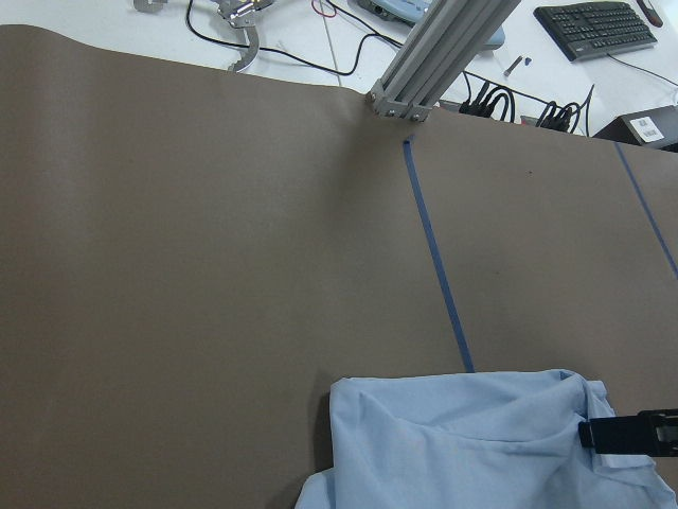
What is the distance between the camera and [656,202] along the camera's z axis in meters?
0.714

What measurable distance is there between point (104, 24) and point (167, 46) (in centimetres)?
7.2

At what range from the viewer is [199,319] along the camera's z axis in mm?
361

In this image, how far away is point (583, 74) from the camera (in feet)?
3.346

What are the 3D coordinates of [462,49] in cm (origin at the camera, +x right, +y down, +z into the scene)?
(11.8, -19.9, 47.2)

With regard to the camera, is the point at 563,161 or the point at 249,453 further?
the point at 563,161

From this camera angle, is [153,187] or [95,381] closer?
[95,381]

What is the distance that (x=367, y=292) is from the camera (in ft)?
1.419

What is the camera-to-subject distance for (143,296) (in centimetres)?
35.1

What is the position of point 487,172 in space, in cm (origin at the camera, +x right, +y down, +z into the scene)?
(17.4, -10.0, 57.9)

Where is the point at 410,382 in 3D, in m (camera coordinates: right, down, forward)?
(0.058, 0.102, 0.404)

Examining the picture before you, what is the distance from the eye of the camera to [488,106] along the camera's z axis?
73.0 cm

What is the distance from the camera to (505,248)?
53.4 cm

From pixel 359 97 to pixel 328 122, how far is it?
6.0 cm

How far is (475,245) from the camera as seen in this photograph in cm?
51.6

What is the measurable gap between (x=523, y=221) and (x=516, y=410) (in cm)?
22.9

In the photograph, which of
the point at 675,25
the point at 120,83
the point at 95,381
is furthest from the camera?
the point at 675,25

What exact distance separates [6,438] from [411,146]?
1.440ft

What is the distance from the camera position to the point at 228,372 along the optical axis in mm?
353

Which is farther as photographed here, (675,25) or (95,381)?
(675,25)

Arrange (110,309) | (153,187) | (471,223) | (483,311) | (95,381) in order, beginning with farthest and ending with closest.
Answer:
(471,223), (483,311), (153,187), (110,309), (95,381)

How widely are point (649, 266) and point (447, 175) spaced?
12.27 inches

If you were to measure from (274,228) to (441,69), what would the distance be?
0.236m
